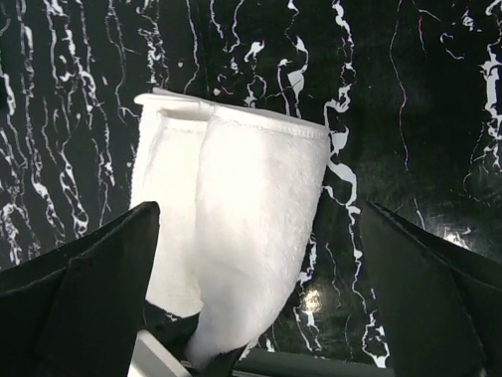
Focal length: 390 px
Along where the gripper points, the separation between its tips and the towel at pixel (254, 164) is 9.6 cm.
